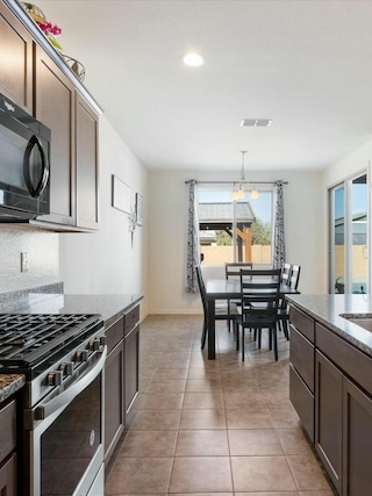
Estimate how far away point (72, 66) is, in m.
2.225
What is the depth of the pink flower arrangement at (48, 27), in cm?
181.8
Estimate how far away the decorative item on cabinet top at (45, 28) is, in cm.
176.4
